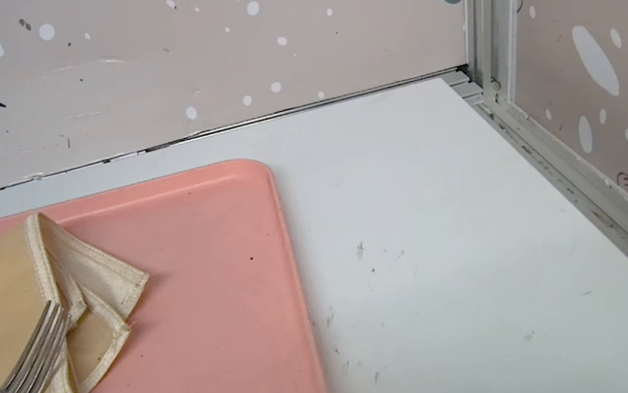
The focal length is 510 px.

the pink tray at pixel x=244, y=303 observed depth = 11.4 inches
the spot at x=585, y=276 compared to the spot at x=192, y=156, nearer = the spot at x=585, y=276
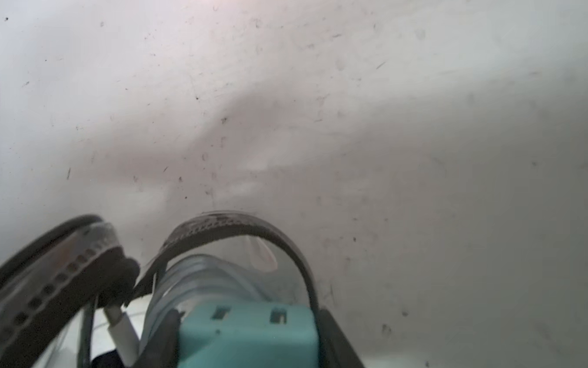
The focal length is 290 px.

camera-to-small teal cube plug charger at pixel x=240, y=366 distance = 3.2 inches
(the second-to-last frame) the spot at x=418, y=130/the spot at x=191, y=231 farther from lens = the spot at x=418, y=130
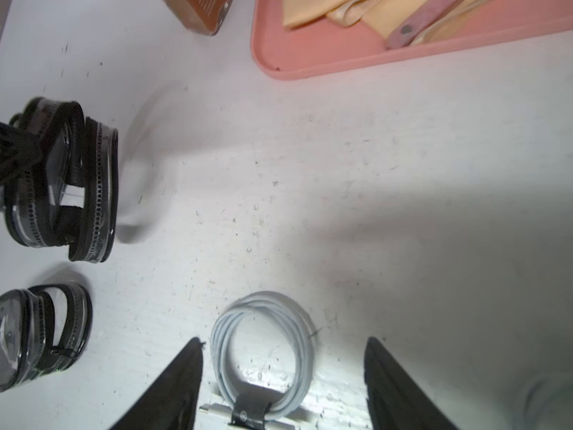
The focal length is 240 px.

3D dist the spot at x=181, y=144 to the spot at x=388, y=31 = 7.0 inches
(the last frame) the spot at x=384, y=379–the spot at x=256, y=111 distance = 7.0 inches
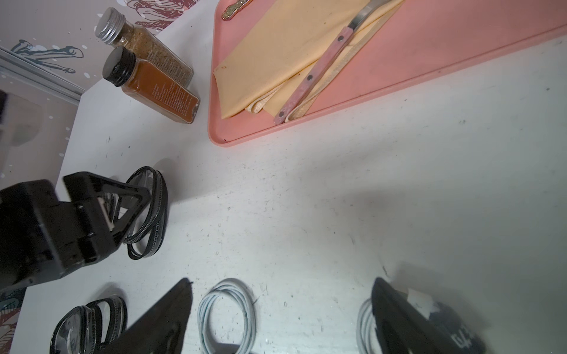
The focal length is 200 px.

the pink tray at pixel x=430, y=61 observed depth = 6.8 inches
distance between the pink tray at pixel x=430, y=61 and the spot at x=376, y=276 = 6.9 inches
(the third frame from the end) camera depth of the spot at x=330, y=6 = 5.3 inches
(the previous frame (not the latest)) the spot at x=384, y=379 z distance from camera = 3.0 inches
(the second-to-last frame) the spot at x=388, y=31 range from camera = 6.1 inches
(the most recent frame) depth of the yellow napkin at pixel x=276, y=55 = 9.6 inches
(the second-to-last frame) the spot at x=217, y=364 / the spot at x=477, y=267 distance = 6.4 inches
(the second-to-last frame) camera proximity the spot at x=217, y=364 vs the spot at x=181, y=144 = the spot at x=217, y=364
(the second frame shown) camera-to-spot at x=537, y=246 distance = 4.4 inches
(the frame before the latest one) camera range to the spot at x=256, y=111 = 7.5 inches
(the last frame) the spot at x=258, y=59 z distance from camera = 10.1 inches
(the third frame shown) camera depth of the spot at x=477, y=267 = 4.9 inches
